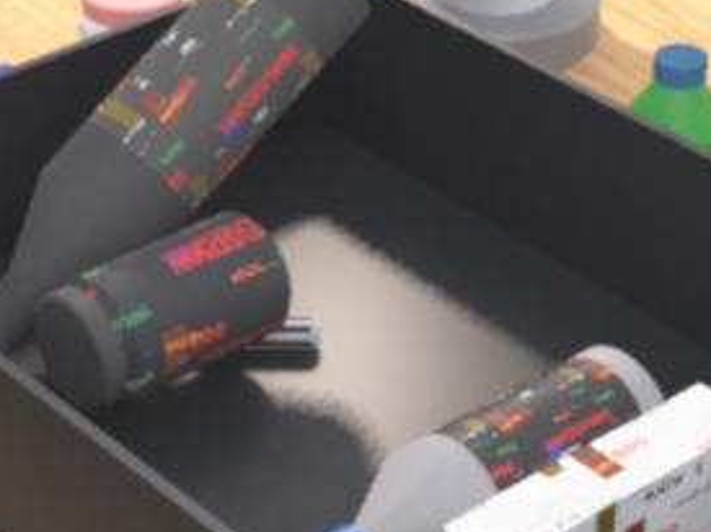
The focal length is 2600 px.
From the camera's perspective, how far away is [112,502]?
117.6cm

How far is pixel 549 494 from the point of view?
46.65 inches

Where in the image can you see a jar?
[164, 311]

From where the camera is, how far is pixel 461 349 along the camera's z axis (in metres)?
1.43

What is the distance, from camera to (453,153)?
5.073 ft

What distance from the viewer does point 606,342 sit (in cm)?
144.0

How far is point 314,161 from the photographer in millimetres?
1601

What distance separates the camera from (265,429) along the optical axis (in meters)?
1.37

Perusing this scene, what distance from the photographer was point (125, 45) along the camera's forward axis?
4.920ft

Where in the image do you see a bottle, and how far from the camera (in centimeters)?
(179, 120), 138.0 centimeters
